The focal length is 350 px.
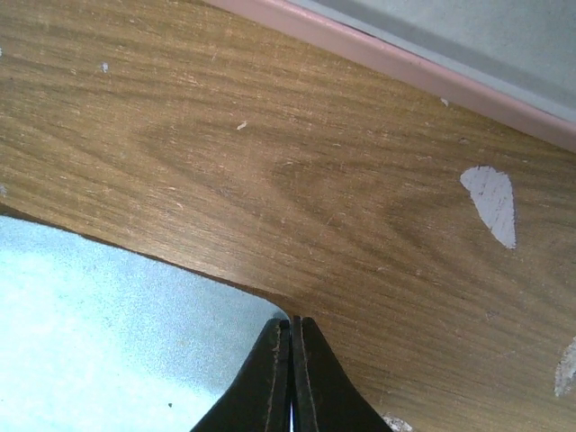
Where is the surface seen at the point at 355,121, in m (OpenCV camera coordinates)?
(0.016, -0.023, 0.086)

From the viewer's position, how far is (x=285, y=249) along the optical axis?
3.66 inches

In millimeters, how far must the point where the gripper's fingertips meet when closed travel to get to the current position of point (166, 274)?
39

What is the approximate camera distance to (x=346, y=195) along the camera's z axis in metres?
0.089

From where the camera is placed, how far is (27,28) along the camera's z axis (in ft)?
0.298

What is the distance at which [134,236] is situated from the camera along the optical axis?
0.097m

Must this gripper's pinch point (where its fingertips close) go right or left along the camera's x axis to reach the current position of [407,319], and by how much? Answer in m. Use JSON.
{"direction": "right", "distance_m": 0.031}

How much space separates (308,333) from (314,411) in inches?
1.09

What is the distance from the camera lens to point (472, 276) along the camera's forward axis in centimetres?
8.9

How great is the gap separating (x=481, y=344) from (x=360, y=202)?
4.9 centimetres

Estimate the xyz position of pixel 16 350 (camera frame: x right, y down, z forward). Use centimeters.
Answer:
(-8.4, 4.1, 10.7)

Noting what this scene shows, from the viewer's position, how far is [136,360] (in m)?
0.103

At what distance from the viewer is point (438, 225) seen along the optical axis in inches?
3.45

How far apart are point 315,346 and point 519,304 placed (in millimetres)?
55

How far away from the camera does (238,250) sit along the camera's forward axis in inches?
3.72

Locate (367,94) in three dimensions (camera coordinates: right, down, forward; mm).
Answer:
(19, -30, 85)

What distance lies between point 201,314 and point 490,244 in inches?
3.09

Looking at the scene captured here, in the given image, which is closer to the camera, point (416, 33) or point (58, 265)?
point (416, 33)

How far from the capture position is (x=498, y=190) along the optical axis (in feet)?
0.278

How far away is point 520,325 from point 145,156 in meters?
0.107

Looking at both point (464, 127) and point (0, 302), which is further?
point (0, 302)

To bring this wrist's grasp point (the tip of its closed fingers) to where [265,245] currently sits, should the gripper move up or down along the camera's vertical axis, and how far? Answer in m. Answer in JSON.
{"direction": "up", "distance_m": 0.026}

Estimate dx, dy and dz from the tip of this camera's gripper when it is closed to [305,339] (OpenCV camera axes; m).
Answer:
(0.003, -0.006, -0.017)

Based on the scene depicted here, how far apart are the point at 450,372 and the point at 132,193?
0.322ft
